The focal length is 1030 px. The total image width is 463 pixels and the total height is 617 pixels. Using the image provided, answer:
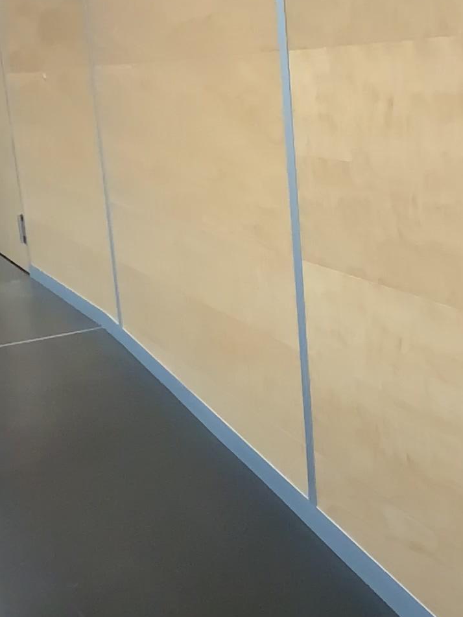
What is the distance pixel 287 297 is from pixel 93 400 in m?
1.20

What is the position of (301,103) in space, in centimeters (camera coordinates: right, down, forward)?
(16, -48, 240)

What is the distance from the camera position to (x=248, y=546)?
8.66 ft

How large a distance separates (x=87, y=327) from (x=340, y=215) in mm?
2352

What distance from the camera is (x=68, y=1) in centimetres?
408

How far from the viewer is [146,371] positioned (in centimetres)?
385

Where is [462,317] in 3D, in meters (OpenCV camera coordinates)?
(0.43, 0.02, 1.93)

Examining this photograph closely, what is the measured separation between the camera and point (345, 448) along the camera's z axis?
2.47 m

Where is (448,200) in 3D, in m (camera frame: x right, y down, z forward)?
(0.40, -0.20, 1.92)

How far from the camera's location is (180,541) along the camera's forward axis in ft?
8.79

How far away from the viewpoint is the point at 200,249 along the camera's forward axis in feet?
10.4

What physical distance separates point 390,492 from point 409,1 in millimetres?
1062

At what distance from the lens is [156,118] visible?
11.0ft

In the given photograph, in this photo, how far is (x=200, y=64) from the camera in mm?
2925

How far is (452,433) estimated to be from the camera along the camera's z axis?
79.9 inches
